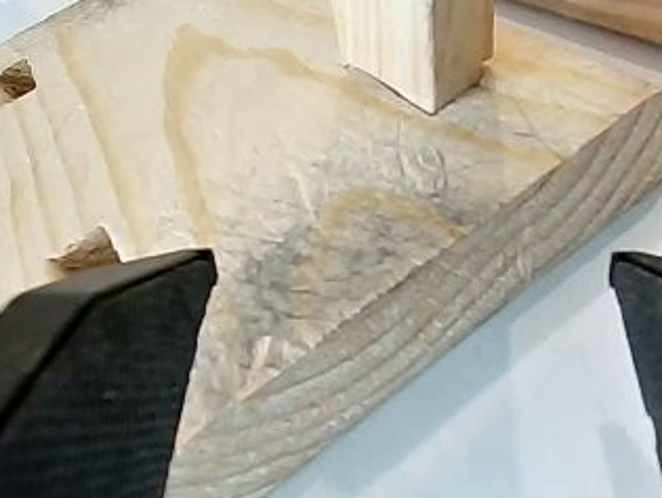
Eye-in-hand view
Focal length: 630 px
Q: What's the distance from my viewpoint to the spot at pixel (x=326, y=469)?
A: About 0.123 meters
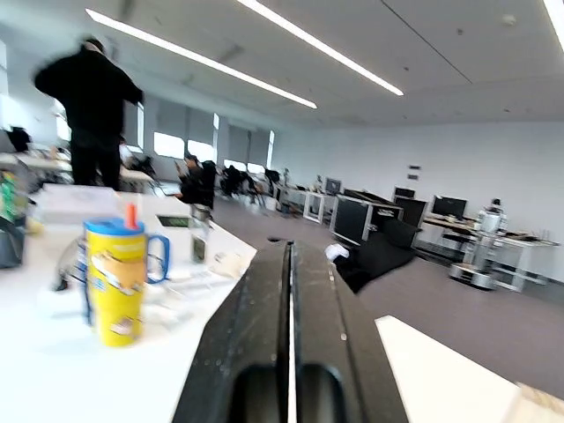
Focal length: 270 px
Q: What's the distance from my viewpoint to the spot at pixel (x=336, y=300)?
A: About 0.063 meters
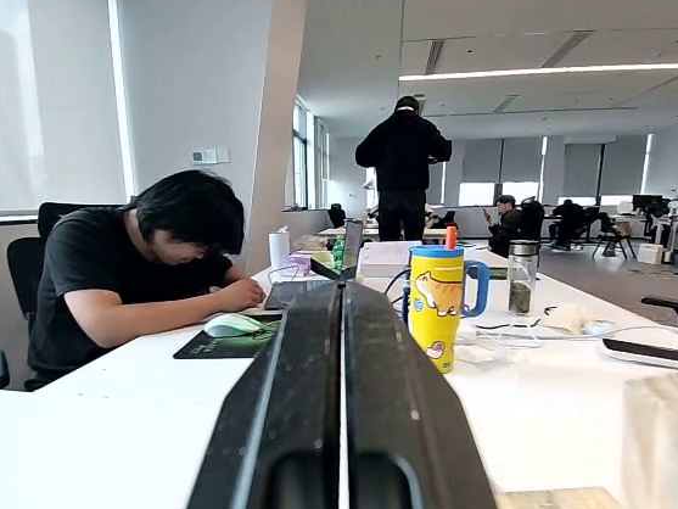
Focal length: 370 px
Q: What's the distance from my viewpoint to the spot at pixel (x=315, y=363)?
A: About 0.062 meters
